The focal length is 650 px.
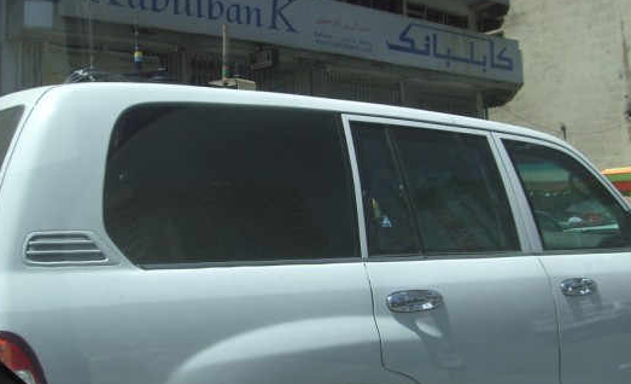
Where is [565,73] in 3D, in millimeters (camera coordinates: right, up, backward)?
(11184, 5324, -29063)

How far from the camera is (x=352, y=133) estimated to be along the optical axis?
8.52 ft

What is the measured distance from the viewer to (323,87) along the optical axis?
16014 mm

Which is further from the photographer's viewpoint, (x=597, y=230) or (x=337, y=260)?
(x=597, y=230)

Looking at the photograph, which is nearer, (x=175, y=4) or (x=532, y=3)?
(x=175, y=4)

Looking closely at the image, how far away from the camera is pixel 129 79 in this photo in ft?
7.88

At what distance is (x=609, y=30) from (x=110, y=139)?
1145 inches

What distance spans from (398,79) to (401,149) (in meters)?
15.1

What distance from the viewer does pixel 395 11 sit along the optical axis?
1846 centimetres

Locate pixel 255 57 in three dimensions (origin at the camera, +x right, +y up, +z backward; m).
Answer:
(-1.34, 2.98, -14.28)

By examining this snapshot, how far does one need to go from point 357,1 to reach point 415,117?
629 inches

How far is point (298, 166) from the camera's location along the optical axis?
7.92ft

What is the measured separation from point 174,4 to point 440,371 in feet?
39.6

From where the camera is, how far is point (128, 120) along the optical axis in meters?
2.07

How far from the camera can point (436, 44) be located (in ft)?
58.2

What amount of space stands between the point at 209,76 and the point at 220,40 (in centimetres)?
100

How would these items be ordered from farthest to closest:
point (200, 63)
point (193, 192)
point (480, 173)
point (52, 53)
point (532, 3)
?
1. point (532, 3)
2. point (200, 63)
3. point (52, 53)
4. point (480, 173)
5. point (193, 192)

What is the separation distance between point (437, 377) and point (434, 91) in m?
17.0

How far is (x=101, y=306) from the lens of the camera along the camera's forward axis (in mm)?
1797

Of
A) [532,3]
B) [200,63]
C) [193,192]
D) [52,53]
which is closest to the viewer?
[193,192]

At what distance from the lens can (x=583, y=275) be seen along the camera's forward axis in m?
3.11

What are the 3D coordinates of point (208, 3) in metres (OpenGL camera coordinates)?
(-2.26, 3.98, -13.56)

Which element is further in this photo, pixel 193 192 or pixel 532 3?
pixel 532 3
